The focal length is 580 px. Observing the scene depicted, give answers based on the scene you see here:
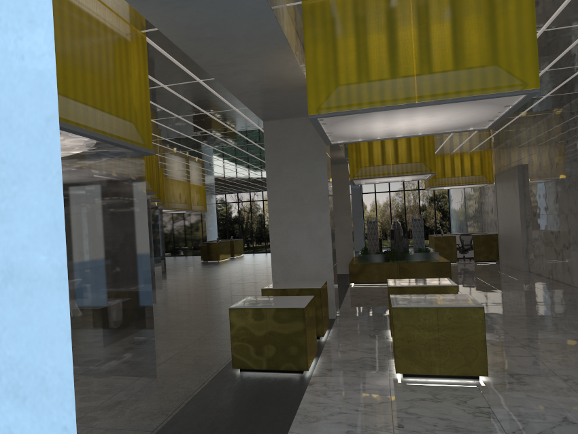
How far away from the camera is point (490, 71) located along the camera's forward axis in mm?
8861

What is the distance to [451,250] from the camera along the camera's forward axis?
33478mm

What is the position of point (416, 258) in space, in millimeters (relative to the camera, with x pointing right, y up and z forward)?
(4764, -1604, 23931)

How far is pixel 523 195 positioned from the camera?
1077 inches

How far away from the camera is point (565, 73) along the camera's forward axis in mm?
16209

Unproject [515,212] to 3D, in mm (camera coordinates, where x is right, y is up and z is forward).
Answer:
(9721, 167, 28381)

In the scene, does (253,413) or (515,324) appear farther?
(515,324)

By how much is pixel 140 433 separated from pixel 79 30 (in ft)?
17.4

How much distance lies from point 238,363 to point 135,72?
17.0 ft

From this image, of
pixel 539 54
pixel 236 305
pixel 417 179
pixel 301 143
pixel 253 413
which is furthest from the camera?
pixel 417 179

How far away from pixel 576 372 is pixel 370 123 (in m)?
4.99

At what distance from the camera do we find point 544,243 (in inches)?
971

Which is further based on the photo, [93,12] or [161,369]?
[161,369]

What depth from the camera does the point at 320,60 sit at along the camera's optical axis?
9180 millimetres

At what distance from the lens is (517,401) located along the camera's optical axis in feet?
27.8

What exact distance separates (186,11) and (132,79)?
206 centimetres

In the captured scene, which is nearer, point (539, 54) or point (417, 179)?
point (539, 54)

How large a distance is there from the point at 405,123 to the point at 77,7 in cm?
587

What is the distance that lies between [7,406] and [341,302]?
18.4 m

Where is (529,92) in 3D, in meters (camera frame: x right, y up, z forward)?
(3.18, 1.69, 8.80)

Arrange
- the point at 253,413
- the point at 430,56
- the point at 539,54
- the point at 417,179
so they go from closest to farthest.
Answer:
the point at 253,413
the point at 430,56
the point at 539,54
the point at 417,179

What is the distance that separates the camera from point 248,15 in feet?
26.2

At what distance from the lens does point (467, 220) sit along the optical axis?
1733 inches
